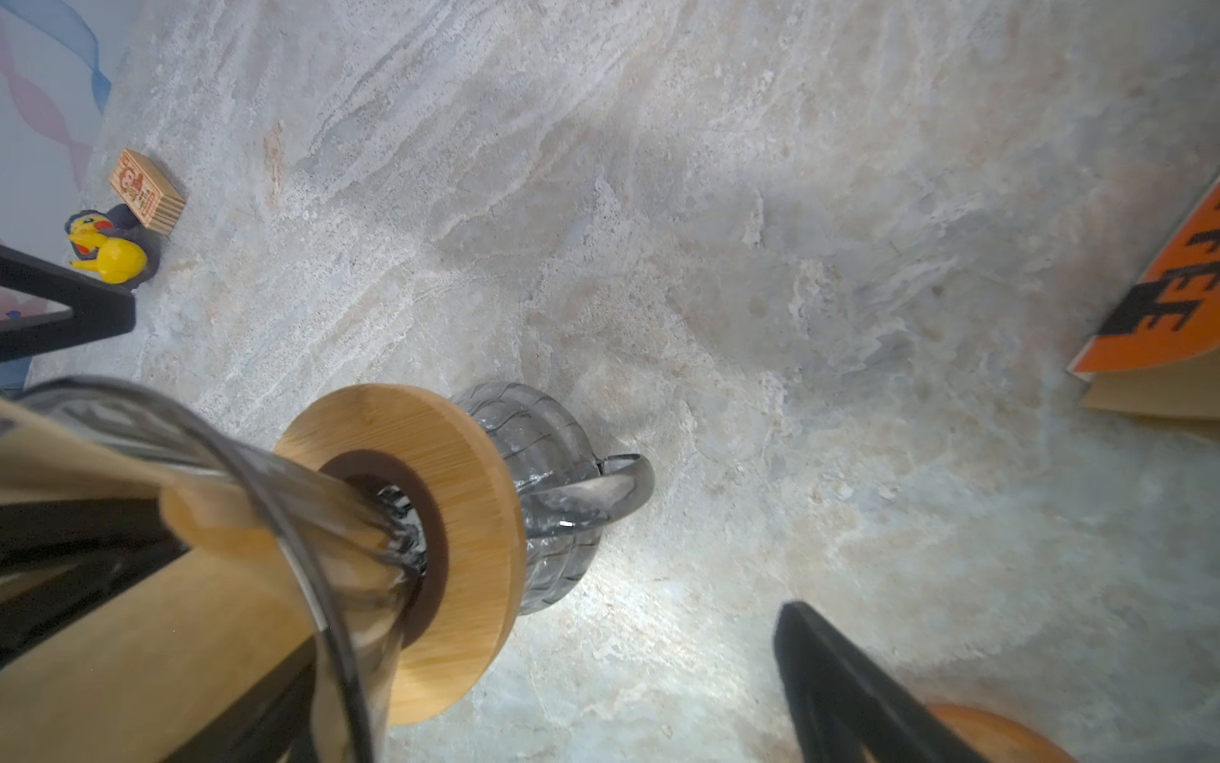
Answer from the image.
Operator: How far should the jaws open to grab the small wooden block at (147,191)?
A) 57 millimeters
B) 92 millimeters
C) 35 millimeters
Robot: C)
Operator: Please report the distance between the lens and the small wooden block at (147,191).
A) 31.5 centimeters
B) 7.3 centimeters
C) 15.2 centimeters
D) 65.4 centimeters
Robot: A)
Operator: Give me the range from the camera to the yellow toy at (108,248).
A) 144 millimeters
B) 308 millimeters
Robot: B)
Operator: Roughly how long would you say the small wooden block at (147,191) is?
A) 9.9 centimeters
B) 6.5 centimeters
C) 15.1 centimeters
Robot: B)
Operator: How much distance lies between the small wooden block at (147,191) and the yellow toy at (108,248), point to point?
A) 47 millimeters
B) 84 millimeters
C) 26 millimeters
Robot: A)
